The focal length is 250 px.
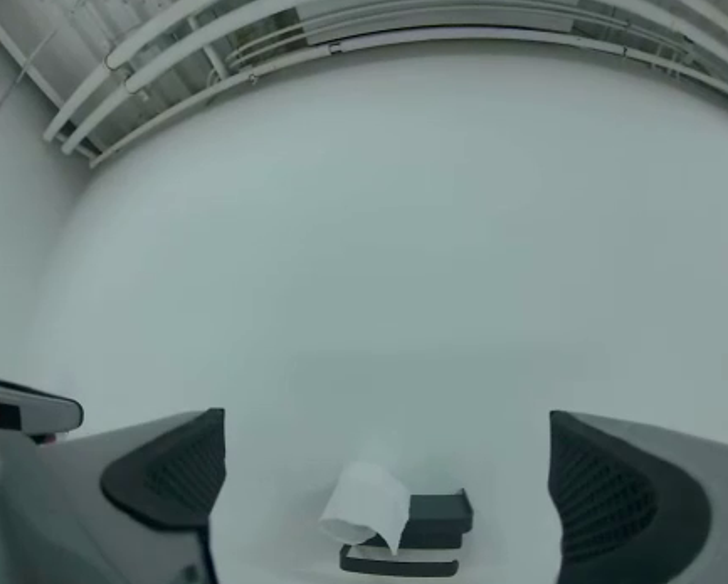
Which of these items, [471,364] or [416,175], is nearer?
[471,364]

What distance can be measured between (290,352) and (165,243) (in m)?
0.626

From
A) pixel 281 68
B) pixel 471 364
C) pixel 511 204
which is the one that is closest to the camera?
pixel 471 364

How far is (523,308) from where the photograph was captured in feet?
1.292

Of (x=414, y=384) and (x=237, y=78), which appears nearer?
(x=414, y=384)

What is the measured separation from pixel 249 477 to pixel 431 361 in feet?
1.261

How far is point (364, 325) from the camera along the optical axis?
443 mm

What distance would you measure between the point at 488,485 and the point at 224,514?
18.40 inches

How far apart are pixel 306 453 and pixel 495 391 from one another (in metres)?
0.321

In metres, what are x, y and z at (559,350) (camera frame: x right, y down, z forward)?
(0.325, 0.098, 0.352)

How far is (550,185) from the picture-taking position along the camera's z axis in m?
0.480

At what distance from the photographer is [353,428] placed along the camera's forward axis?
375 mm

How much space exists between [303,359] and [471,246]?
38.0 centimetres

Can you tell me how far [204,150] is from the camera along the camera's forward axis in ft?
2.938

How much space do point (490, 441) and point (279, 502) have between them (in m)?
0.359

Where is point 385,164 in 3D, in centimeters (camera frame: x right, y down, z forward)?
(5.4, -32.5, 60.3)

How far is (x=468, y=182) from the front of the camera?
20.78 inches

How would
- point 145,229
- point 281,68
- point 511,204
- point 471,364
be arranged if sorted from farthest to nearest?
point 281,68, point 145,229, point 511,204, point 471,364

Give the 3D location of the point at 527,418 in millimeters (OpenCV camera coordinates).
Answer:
(251, 195, 325)

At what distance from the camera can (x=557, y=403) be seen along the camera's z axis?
1.053ft

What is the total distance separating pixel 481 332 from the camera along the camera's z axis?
0.394m

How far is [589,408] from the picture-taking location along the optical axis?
0.303 m
